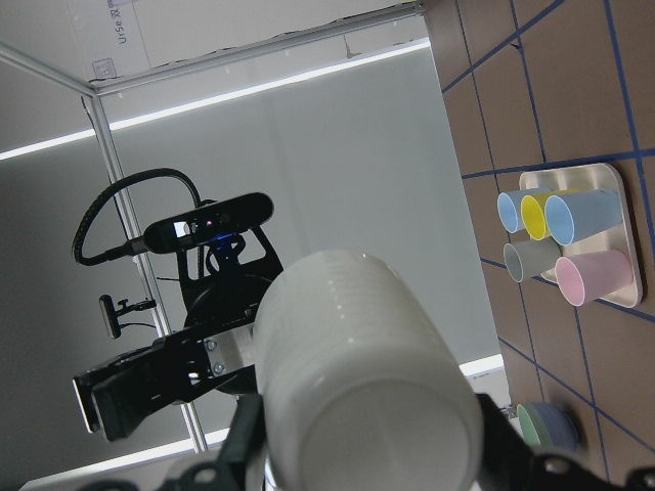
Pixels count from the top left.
> Need depth of pixel (88, 371) from the camera. Measure in mm.
~214 mm
> Does pixel (383, 359) sit beyond the 210 mm mark from the camera? True or false?
false
> Could you estimate how far pixel (225, 444) is from the camera? Measure in mm.
~123 mm
> Looking at this photo, what's the depth of pixel (333, 192)? Measure in mm.
~2377 mm
> Am I right that pixel (348, 442) is closer to the camera than pixel (606, 95), or not? True or false?
true
> What distance is there between pixel (362, 109) and pixel (225, 444)? Measure in mm.
~2331 mm
